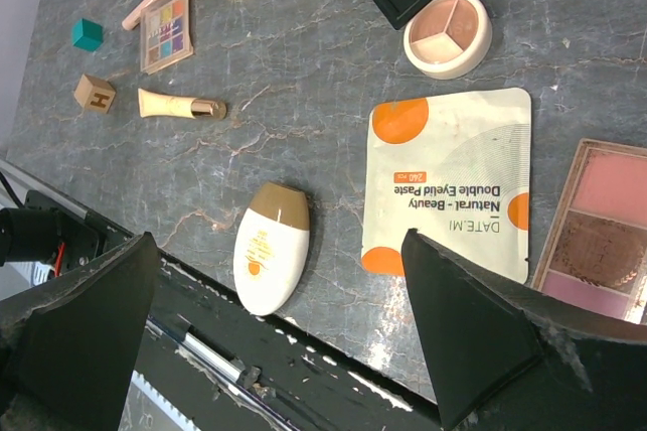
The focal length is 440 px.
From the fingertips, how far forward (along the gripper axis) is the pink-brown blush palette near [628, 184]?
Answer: 5.2 cm
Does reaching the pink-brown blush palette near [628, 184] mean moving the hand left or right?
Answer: right
